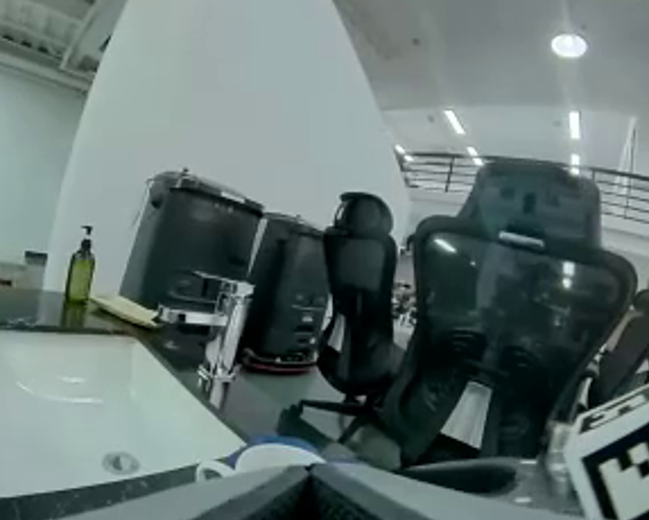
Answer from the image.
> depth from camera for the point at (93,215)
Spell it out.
one hundred fifteen centimetres
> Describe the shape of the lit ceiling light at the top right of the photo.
round, like a disc
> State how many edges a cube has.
A cube has twelve edges.
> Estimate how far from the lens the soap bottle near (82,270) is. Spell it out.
seventy-one centimetres
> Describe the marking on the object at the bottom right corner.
It has a blocky black and white pattern, like a printed square marker.
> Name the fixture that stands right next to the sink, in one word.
Faucet
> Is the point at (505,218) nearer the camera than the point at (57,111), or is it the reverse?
the point at (505,218)
